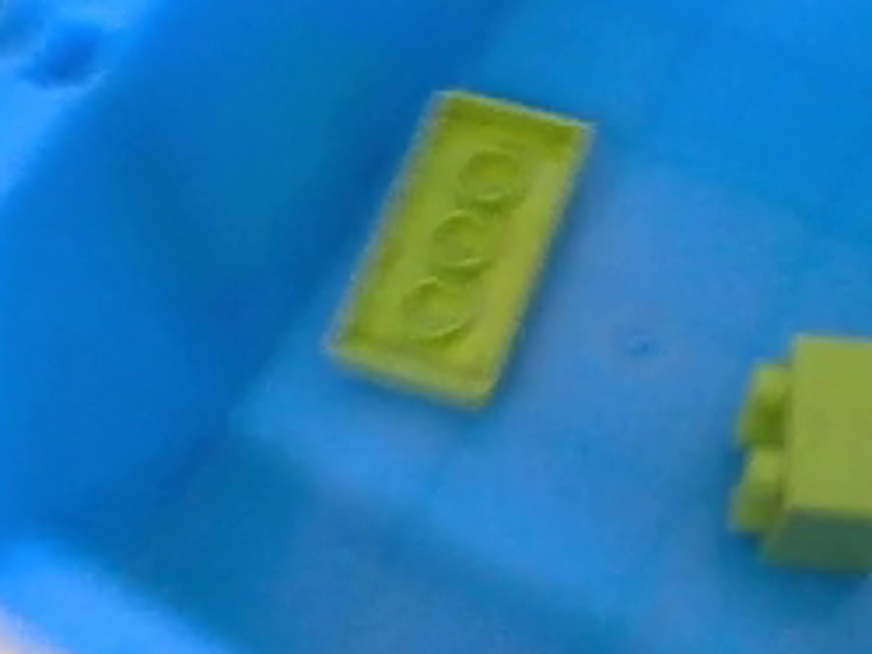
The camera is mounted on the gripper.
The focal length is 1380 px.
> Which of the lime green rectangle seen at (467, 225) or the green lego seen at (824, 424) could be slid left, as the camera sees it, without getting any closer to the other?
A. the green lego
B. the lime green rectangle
B. the lime green rectangle
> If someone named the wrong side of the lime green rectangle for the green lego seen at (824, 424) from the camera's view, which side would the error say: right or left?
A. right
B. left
B. left
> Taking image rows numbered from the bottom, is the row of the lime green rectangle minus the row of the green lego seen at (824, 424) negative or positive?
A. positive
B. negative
A. positive
